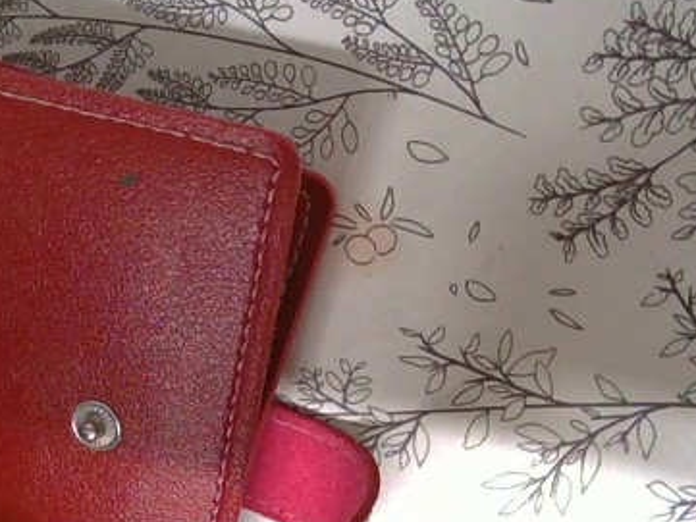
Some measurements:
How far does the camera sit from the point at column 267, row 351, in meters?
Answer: It's 0.113 meters away.
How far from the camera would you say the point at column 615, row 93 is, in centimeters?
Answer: Estimated at 11.2 centimeters.
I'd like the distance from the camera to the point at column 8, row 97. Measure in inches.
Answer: Approximately 4.3 inches.
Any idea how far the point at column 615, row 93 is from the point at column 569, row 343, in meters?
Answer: Straight line: 0.039 meters.
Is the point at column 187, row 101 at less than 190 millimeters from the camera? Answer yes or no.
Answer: yes
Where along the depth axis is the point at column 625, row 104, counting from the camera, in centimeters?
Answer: About 11.2 centimeters from the camera.
